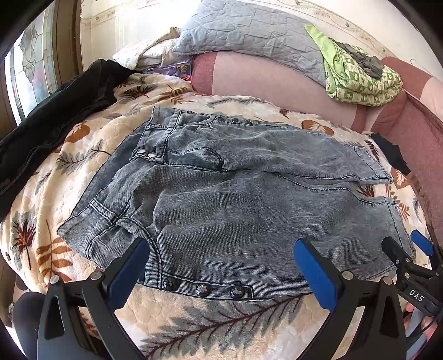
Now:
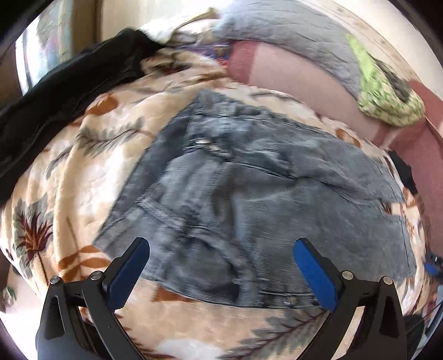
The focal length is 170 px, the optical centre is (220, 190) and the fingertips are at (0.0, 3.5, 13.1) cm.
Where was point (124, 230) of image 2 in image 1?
[77, 223]
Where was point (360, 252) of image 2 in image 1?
[319, 241]
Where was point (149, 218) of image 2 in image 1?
[94, 214]
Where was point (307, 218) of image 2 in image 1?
[237, 207]
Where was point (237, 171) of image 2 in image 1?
[163, 171]
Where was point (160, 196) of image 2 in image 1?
[104, 197]
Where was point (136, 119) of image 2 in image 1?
[98, 142]
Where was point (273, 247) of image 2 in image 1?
[182, 233]
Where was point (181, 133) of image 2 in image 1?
[132, 147]
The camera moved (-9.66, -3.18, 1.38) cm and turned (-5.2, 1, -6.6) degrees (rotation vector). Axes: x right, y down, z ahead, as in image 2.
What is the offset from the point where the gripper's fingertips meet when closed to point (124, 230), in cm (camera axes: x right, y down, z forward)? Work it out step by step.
Same point in image 1: (77, 223)
Lens distortion: too large to triangulate
Depth by eye ≈ 14.2 cm
Right of the camera ≈ -9.3 cm
Down from the camera ≈ 3.9 cm
Offset = (right, down, depth) − fingertips = (-9.3, 3.9, 14.2) − (0.0, 3.5, 13.1) = (-9.3, 0.4, 1.1) cm
Between the fingers? no
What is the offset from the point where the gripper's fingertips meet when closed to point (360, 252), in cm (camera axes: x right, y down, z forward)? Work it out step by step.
Same point in image 1: (319, 241)
Lens distortion: too large to triangulate
Depth by eye ≈ 17.8 cm
Right of the camera ≈ 21.1 cm
Down from the camera ≈ 9.4 cm
Offset = (right, down, depth) − fingertips = (21.1, 9.4, 17.8) − (0.0, 3.5, 13.1) = (21.1, 5.9, 4.7) cm
Between the fingers? no
